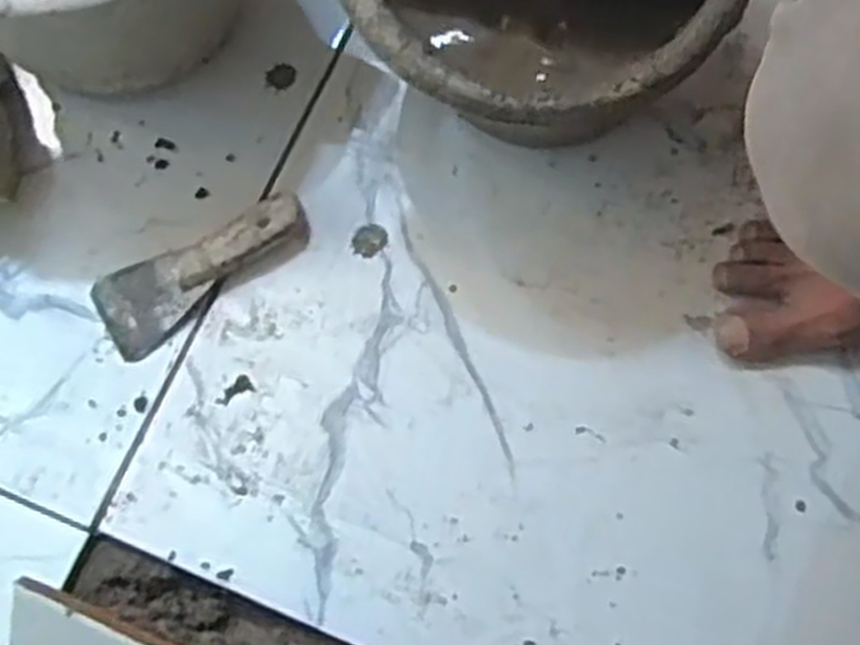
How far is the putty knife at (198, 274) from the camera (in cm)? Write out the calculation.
Edge pixels: (104, 328), (307, 226)
Actual size across the line of sight: about 13.5 cm
Size in pixels = sqrt((307 - 104)^2 + (328 - 226)^2) = 227 px
Focal length: about 960 px
Distance = focal length * actual size / size in pixels = 960 * 13.5 / 227 = 57.1 cm
